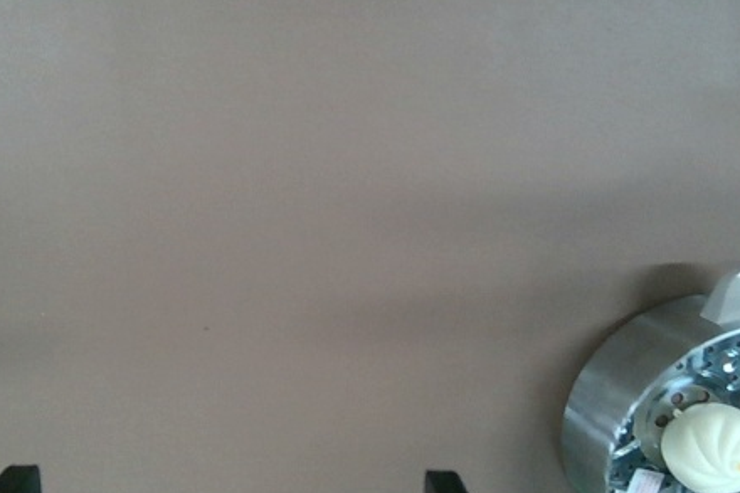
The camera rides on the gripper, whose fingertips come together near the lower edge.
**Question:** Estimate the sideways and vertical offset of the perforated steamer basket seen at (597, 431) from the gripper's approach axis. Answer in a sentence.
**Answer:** To line the gripper up with the perforated steamer basket seen at (597, 431) in its own frame, it should move 26.6 cm to the right and 12.7 cm down.

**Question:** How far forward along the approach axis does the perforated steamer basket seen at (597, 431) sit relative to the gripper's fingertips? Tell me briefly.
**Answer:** 33.8 cm forward.

